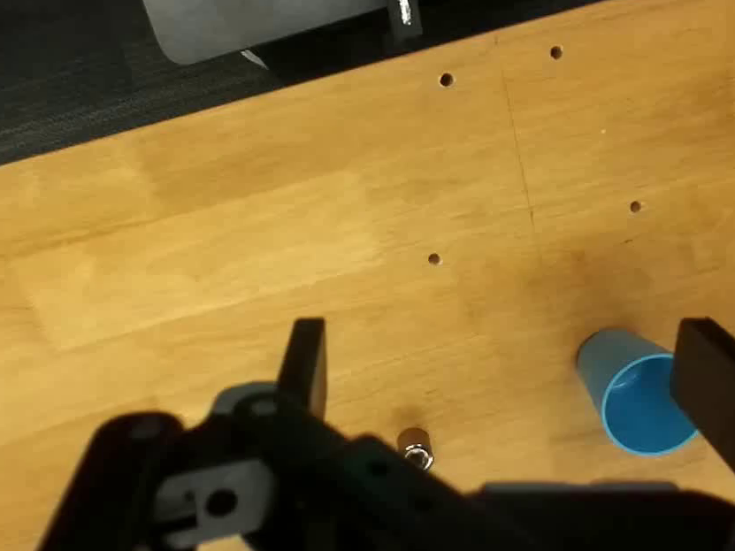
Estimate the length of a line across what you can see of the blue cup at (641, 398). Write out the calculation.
True size ≈ 10.0 cm
Edge pixels: (609, 328), (667, 453)
Size in the image = sqrt((667 - 609)^2 + (453 - 328)^2) = 138 px
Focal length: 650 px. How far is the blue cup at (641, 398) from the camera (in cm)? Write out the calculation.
Distance = focal length * true size / size in the image = 650 * 10.0 / 138 = 47.1 cm
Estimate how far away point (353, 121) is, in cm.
47.3
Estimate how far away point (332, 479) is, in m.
0.089
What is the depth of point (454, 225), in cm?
49.6
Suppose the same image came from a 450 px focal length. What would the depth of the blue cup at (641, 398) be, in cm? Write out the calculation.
Distance = focal length * true size / size in the image = 450 * 10.0 / 138 = 32.6 cm
